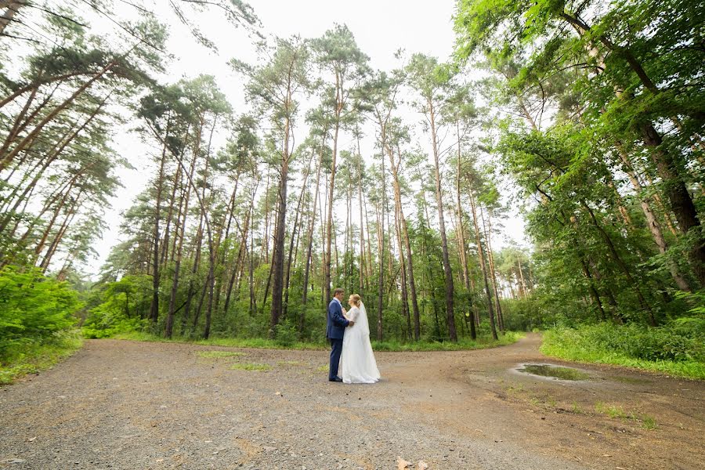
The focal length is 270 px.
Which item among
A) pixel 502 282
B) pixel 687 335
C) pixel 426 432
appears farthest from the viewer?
pixel 502 282

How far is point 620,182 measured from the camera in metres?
7.25

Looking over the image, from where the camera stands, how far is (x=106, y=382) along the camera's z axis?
455cm

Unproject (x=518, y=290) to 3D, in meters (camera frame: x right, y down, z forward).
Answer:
(31.59, 10.53, 51.69)

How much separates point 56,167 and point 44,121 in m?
7.04

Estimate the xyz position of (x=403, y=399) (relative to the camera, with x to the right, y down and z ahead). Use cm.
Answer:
(77, 248, 407)

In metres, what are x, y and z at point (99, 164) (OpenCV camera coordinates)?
(-12.98, -3.59, 13.88)

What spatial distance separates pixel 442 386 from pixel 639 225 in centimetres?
1497

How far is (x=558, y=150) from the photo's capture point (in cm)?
863

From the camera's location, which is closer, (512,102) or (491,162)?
(491,162)

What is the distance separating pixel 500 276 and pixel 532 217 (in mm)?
41483

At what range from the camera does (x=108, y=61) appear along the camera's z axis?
29.3 ft

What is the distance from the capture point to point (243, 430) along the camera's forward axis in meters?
2.66

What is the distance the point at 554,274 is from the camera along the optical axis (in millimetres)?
12109

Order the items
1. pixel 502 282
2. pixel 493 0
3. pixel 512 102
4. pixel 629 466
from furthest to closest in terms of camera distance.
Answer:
pixel 502 282, pixel 512 102, pixel 493 0, pixel 629 466

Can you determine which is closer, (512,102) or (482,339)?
(512,102)

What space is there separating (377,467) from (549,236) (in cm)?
1235

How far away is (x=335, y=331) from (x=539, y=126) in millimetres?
15345

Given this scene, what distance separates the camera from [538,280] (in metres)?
13.6

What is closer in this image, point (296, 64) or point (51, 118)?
point (51, 118)

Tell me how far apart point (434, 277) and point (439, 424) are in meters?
16.3

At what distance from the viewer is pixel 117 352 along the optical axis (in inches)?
343

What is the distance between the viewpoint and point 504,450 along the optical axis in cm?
240
